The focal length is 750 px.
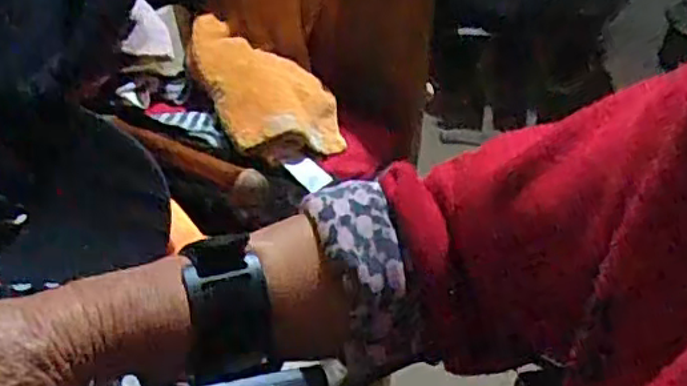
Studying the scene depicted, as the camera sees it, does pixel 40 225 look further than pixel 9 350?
Yes

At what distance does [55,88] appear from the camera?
650mm

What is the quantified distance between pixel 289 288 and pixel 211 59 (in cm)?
37.7

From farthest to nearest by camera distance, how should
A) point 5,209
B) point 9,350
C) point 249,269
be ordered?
1. point 5,209
2. point 249,269
3. point 9,350

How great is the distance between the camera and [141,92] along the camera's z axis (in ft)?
2.199

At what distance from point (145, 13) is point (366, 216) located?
354mm

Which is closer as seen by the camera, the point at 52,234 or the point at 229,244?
the point at 229,244

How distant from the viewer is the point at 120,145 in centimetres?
51.5

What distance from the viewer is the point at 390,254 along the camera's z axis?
0.345m

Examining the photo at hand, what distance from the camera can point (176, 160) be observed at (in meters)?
0.535

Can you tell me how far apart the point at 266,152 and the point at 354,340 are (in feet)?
0.945

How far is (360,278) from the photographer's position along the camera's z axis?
1.119 feet

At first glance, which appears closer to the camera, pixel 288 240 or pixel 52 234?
pixel 288 240

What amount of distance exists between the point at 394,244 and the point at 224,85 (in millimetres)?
336

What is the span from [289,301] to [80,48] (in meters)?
0.399

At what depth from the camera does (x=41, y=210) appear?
1.629 ft

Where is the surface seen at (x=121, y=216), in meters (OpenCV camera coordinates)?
(-0.154, 0.016, 0.513)

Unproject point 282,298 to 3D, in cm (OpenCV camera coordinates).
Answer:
(-2.7, 4.8, 33.6)

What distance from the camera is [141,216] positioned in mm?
517

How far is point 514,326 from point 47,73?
46.9 centimetres

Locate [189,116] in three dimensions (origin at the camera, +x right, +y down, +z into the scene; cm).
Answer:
(-13.2, -6.6, 63.4)

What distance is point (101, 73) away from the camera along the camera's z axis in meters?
0.653

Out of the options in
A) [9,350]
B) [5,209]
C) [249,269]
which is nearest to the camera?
[9,350]
